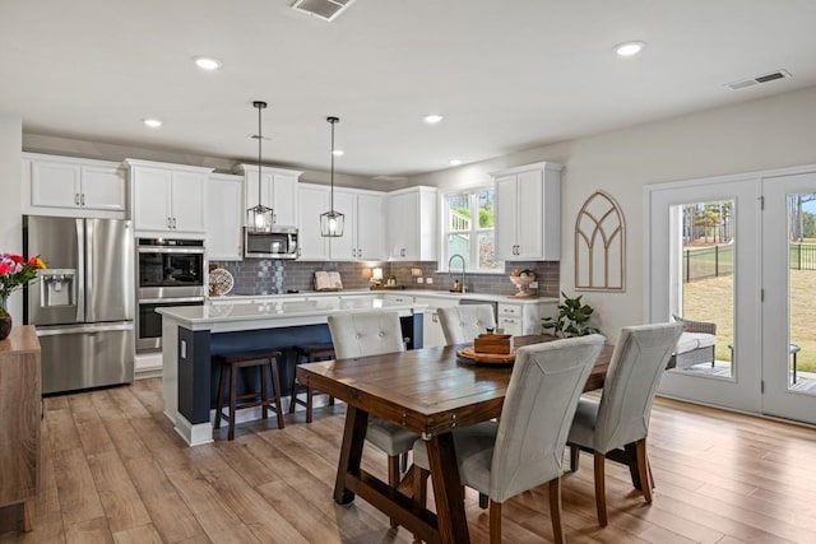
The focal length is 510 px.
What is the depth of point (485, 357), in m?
2.73
